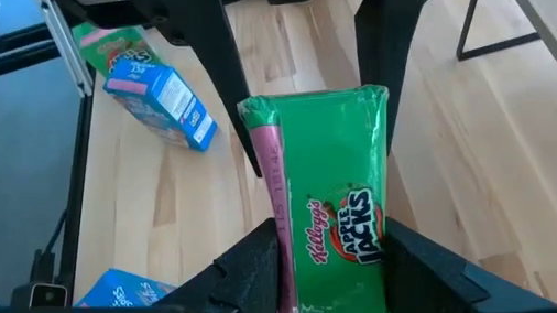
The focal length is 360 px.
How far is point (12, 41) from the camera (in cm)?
63.1
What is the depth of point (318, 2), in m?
0.544
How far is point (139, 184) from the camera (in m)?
0.467
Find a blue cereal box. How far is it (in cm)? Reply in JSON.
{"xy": [146, 86], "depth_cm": 36.2}
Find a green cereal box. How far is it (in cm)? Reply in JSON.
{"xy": [108, 44], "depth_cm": 42.9}
